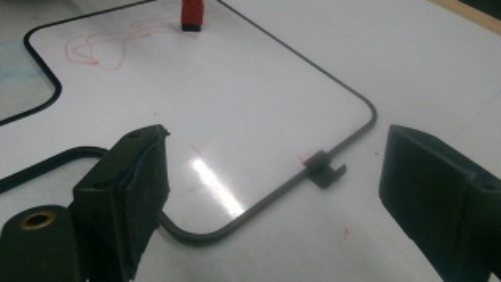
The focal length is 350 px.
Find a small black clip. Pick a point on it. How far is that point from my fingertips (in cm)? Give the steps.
Where the fingertips would meet: at (274, 158), depth ≈ 11.2 cm
Small black clip: at (324, 166), depth ≈ 19.2 cm
Forward = object depth - fingertip depth = 19.2 - 11.2 = 8.0 cm
Right of the fingertips ≈ 3.4 cm
Down from the fingertips ≈ 0.9 cm
Straight-line distance = √(forward² + right² + down²) = √(8.0² + 3.4² + 0.9²) = 8.7 cm
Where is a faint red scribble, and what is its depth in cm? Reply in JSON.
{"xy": [96, 50], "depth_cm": 23.4}
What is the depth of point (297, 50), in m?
0.278
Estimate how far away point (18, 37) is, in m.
0.239
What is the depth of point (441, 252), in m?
0.073
